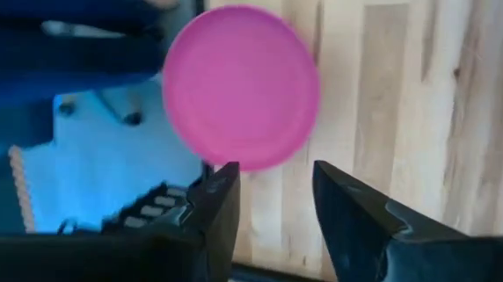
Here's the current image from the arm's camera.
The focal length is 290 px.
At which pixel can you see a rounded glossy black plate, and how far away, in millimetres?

I can't answer that: there isn't a rounded glossy black plate in the photo.

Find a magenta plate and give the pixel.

(241, 87)

